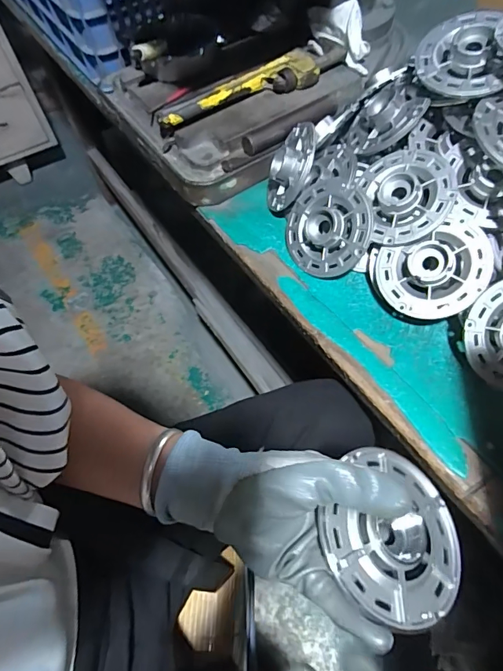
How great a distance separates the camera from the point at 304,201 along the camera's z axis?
52.3 centimetres

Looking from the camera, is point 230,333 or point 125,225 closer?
point 230,333

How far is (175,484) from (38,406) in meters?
0.098

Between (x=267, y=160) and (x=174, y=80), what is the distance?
0.668 ft

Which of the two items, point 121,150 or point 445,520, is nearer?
point 445,520

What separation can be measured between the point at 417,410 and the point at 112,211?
1463 mm

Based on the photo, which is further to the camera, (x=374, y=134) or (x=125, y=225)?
(x=125, y=225)

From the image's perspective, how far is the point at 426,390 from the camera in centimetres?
44.3

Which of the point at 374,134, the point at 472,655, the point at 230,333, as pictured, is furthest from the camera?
the point at 230,333

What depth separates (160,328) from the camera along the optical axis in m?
1.334

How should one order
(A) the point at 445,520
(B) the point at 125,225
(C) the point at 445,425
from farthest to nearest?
(B) the point at 125,225
(C) the point at 445,425
(A) the point at 445,520

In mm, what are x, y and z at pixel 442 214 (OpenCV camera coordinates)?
(198, -125, 451)

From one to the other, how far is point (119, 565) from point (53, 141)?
1669 mm

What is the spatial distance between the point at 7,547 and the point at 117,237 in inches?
55.26

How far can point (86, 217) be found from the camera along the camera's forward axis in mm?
1606

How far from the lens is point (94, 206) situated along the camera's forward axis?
63.89 inches

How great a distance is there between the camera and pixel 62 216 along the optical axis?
1.610m

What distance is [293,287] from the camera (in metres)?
0.523

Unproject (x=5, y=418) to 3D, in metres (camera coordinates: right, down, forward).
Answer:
(-0.136, 0.046, 0.241)

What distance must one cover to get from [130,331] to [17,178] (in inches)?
35.06

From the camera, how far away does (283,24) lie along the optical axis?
0.696 meters

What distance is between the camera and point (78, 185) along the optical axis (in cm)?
169.4

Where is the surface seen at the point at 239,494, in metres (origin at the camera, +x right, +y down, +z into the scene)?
(-0.008, 0.097, 0.263)
